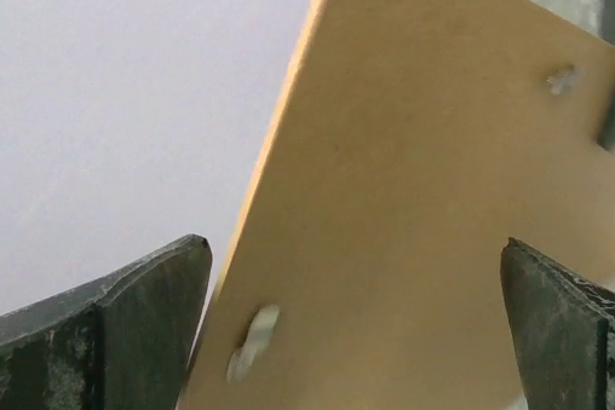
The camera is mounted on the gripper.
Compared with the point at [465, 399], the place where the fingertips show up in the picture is higher.
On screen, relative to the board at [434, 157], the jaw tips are lower.
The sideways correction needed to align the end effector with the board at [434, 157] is 0.9 inches to the right.
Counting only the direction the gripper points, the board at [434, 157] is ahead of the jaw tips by 1.0 inches.
